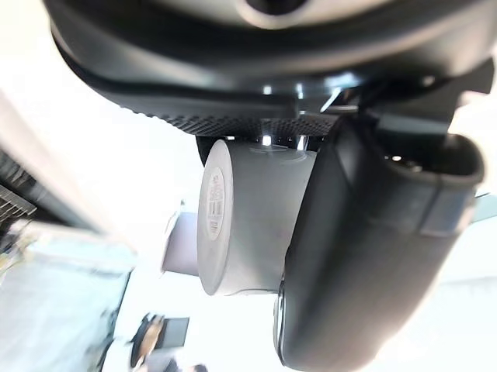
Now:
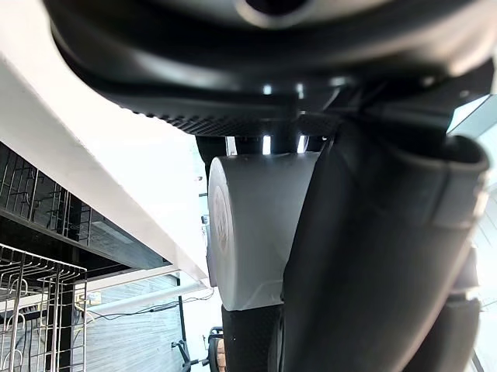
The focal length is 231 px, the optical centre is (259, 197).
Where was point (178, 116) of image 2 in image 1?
on the gripper
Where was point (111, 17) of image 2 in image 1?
on the gripper
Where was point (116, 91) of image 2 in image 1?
on the gripper
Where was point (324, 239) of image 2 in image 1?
on the gripper
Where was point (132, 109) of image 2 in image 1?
on the gripper
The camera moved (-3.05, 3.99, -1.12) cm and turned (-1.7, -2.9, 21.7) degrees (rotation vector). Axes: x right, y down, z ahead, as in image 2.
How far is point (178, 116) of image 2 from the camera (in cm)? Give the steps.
Same point in image 1: it moves with the camera, so can't triangulate
Depth by eye ≈ 6.4 cm
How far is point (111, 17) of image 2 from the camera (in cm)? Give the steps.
Same point in image 1: it moves with the camera, so can't triangulate
Depth by eye ≈ 4.3 cm
